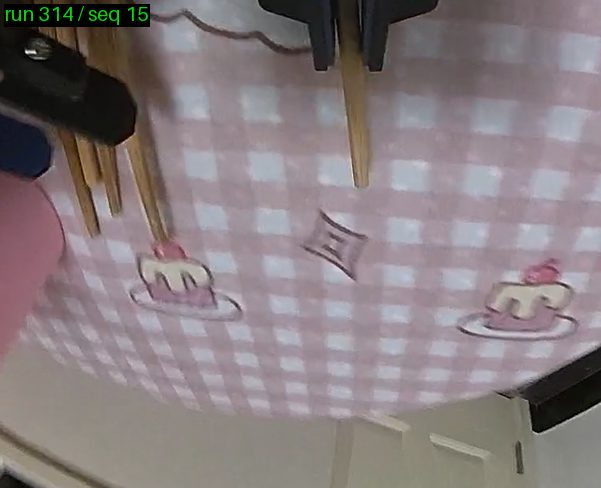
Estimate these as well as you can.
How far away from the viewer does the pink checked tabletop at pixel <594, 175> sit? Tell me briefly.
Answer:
Somewhere near 0.145m.
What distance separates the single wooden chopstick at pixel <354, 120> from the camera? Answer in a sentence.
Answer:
I'd say 0.134m.
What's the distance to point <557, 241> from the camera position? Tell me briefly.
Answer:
0.168m or so.
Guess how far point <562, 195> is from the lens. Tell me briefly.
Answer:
Around 0.153m.
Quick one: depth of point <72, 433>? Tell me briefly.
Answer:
Approximately 0.384m.
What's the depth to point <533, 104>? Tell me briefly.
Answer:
0.133m.
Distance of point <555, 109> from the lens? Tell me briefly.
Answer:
0.132m.
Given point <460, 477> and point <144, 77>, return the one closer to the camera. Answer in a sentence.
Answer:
Point <144, 77> is nearer the lens.
